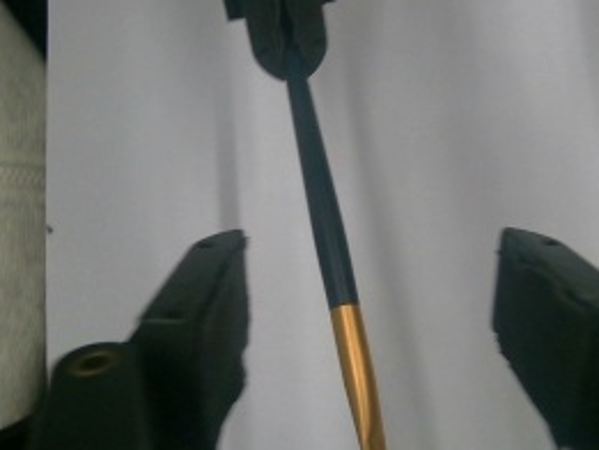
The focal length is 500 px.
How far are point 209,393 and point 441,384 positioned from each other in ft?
0.483

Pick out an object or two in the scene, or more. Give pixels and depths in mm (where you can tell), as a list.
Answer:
- gold ferrule (356, 373): 115 mm
- dark blue handle (324, 210)

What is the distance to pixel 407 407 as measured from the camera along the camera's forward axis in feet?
0.640

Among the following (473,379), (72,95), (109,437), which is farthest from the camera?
(72,95)

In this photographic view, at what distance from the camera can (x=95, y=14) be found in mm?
220

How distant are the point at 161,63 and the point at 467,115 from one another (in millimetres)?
131

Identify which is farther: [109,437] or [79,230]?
[79,230]

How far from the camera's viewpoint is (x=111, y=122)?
0.214 m

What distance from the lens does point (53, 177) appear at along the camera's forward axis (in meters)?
0.213

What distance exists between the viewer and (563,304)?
0.072 meters

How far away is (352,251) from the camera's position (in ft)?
0.668

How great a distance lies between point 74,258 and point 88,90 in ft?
0.232

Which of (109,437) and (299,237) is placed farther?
(299,237)

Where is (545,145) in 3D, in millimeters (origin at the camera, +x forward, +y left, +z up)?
(205, -104, 33)

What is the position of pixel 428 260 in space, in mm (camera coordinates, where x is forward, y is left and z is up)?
(202, -53, -15)

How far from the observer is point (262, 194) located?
0.682 feet

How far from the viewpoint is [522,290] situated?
3.34 inches

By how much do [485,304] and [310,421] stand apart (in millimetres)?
84
